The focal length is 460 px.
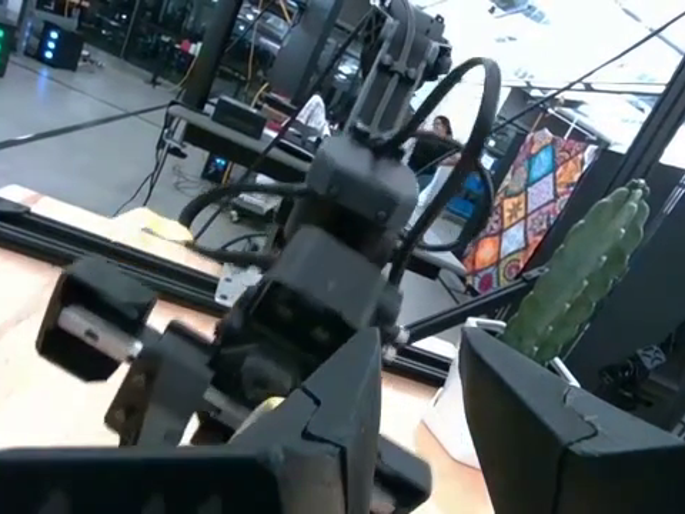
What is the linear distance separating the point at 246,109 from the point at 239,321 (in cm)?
92.0

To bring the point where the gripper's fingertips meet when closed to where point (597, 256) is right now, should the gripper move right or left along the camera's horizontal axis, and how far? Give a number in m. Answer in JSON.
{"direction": "right", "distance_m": 0.255}

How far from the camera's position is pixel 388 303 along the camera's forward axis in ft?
0.64

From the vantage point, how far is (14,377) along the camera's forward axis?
37.8cm

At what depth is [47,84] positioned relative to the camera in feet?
16.61

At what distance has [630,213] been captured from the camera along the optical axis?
467mm

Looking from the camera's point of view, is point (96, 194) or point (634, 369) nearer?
point (634, 369)

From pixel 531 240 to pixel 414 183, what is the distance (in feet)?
13.06

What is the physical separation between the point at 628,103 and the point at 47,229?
4551 mm

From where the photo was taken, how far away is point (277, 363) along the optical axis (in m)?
0.20

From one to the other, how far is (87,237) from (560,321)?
57.2cm

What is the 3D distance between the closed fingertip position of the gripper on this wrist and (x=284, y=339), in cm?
10.5

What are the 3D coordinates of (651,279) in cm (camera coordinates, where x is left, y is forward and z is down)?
(-192.8, 273.3, 13.8)

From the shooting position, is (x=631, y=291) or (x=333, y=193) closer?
(x=333, y=193)

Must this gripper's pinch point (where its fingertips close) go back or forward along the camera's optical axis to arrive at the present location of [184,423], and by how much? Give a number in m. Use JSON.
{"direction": "forward", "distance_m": 0.070}

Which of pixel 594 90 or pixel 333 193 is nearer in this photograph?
pixel 333 193

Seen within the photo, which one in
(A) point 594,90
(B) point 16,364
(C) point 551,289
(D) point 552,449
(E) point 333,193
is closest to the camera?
(D) point 552,449

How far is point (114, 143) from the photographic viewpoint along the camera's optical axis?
420.6 centimetres

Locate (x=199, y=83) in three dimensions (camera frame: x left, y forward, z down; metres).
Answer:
(0.318, 1.053, -0.387)

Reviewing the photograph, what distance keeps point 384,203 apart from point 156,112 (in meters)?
5.82

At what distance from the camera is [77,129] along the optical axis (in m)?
4.13

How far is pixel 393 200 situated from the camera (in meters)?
0.23

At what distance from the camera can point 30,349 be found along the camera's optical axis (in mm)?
411

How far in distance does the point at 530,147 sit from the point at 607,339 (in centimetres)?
208.5

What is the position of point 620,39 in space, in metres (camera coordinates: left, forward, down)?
(-2.408, 3.829, -1.889)

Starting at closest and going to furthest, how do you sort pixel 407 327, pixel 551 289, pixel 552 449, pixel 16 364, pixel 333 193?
pixel 552 449, pixel 333 193, pixel 16 364, pixel 551 289, pixel 407 327

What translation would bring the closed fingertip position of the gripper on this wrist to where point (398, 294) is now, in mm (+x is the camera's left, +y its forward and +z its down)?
(-8, 94, -3)
